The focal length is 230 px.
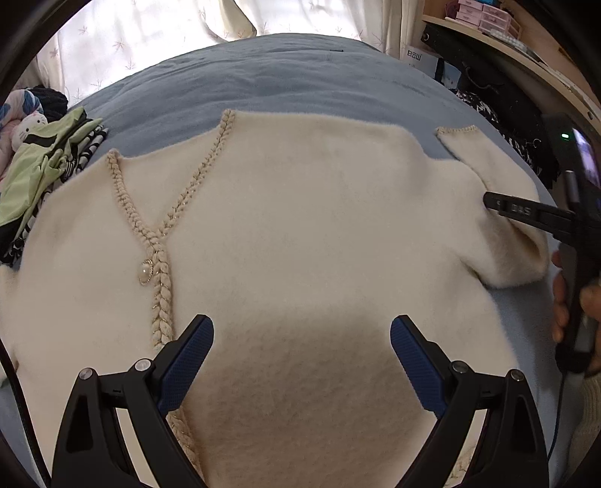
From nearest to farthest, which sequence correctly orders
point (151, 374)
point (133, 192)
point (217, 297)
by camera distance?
1. point (151, 374)
2. point (217, 297)
3. point (133, 192)

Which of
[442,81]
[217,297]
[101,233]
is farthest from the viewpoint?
[442,81]

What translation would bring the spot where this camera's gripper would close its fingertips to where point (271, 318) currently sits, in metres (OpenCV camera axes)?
(-0.018, 0.005, 0.009)

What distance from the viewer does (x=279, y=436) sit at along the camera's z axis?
10.2 centimetres

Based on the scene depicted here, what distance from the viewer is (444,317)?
5.46 inches

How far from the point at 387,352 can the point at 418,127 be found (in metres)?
0.323

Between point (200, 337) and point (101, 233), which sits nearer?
point (200, 337)

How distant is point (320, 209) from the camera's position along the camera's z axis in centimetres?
18.2

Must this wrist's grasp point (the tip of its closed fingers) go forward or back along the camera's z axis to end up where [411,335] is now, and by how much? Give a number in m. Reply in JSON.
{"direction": "back", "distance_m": 0.043}

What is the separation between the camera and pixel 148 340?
12.5 centimetres

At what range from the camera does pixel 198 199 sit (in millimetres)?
190

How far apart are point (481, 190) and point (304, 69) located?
16.49 inches

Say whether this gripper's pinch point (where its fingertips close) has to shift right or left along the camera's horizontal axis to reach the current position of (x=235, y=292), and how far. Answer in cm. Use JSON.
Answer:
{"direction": "left", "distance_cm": 4.2}

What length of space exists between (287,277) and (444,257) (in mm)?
125

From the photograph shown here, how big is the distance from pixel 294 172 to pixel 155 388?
0.194 metres

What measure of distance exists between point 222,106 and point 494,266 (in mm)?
413

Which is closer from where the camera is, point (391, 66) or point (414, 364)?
point (414, 364)

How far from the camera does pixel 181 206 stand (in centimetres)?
18.6

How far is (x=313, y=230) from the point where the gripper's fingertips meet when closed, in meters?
0.068

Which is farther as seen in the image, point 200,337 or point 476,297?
point 476,297

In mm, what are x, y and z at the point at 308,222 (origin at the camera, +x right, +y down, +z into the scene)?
(6, -25, 175)

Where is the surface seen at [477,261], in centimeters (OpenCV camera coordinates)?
(15.3, 0.5, 15.6)

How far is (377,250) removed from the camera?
6.44 inches

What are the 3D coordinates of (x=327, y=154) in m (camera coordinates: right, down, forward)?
(0.028, -0.102, 0.216)

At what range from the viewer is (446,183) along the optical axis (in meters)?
0.207

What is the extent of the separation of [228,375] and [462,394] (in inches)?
4.78

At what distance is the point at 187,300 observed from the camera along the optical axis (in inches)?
5.64
